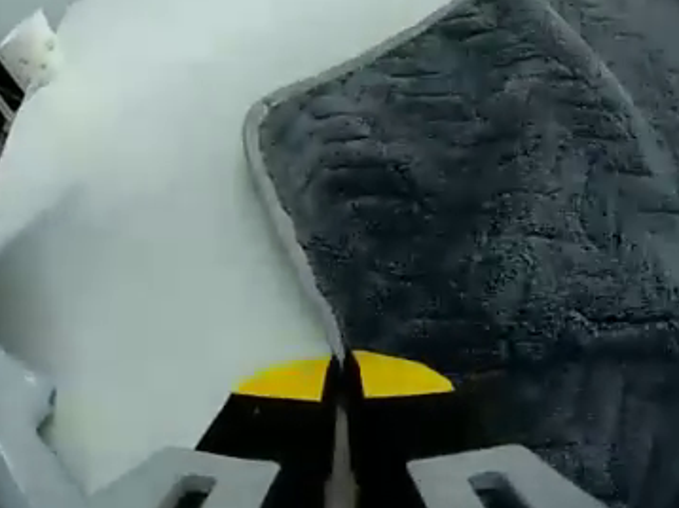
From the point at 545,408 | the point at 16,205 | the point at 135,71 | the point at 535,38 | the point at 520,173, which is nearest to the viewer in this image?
the point at 545,408

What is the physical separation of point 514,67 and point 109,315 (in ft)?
0.761

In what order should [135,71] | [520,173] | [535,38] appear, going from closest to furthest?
[520,173] < [535,38] < [135,71]

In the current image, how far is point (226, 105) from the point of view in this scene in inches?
8.77

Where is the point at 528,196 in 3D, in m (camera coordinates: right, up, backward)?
(0.071, 0.019, -0.138)

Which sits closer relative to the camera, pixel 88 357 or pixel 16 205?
pixel 88 357

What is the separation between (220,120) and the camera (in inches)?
8.54

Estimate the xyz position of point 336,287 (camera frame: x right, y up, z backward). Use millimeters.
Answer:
(-1, -12, -144)

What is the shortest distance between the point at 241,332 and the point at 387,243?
65mm

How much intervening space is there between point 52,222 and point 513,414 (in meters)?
0.277

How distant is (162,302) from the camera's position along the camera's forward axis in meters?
0.167

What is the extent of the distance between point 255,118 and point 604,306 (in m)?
0.185

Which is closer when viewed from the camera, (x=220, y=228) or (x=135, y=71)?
(x=220, y=228)

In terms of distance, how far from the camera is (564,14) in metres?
0.180

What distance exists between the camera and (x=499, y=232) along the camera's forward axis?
0.445ft

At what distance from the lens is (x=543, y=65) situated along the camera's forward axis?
0.162 metres

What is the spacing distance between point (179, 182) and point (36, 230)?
0.131m

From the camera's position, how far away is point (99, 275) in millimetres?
186

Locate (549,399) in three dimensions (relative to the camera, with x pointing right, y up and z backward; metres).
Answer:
(0.063, -0.047, -0.107)

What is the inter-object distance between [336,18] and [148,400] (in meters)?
0.254

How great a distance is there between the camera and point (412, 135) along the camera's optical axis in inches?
6.54

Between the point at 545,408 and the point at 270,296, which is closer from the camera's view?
the point at 545,408

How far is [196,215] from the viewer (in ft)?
0.611
